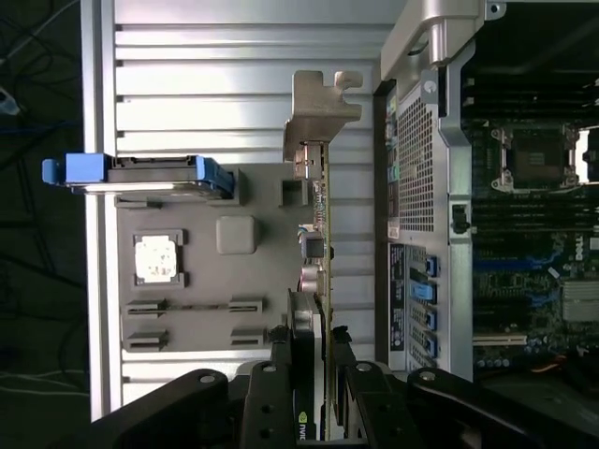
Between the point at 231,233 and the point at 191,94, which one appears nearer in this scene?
the point at 231,233

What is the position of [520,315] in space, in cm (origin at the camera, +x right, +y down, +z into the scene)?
(24.7, 9.6, 40.6)

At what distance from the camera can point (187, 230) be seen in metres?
0.409

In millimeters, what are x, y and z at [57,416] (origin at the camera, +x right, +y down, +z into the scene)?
(-833, 650, 1259)

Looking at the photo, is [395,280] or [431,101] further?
[395,280]

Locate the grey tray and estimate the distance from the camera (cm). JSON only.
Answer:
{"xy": [254, 186], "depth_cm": 41.3}

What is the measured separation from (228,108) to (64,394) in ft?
4.313

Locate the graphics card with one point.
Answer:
[323,235]

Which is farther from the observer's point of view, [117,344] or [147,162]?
[117,344]

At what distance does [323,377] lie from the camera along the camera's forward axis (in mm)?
138

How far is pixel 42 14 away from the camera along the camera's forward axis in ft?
4.043

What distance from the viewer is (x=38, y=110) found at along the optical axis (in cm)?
121.5

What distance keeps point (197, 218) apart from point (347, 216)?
16.8 centimetres

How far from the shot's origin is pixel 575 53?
35.6cm

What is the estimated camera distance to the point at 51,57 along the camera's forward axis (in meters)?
1.224

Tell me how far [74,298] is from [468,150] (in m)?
1.335

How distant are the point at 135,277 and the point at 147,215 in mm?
69

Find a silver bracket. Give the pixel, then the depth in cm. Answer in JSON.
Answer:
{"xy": [317, 103], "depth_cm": 12.8}

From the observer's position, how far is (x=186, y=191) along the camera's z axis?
0.285m

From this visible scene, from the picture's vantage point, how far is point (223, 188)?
327mm
